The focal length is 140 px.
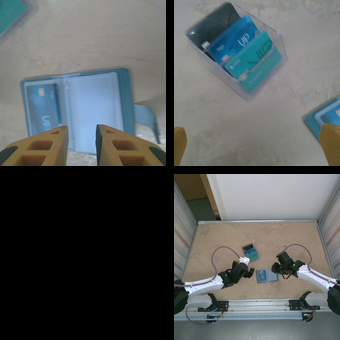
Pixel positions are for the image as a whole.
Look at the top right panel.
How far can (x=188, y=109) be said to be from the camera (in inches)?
8.32

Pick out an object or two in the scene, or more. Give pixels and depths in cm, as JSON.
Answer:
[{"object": "black card", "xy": [215, 22], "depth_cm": 20.1}, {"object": "card holder", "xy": [330, 112], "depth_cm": 18.6}]

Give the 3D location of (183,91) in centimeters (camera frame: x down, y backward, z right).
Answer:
(1.5, -22.6, -12.7)

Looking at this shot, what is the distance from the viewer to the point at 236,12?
0.217 meters

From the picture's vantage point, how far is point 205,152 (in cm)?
18.1

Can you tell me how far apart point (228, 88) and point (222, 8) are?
5.00 inches

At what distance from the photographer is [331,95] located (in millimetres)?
207

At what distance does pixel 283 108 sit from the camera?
20.3cm

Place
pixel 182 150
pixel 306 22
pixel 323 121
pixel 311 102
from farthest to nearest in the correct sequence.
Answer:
pixel 306 22 → pixel 311 102 → pixel 323 121 → pixel 182 150

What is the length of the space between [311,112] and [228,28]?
174 mm

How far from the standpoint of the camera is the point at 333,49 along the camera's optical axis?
24.5cm

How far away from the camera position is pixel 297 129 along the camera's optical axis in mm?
189

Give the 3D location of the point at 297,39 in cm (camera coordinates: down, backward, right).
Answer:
(-8.4, -26.2, 7.9)

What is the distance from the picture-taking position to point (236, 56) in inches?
7.51

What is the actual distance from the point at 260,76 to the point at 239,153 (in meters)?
0.112

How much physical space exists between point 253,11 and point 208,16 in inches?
5.63

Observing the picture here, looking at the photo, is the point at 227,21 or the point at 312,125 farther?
the point at 227,21

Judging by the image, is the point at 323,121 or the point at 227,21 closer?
the point at 323,121
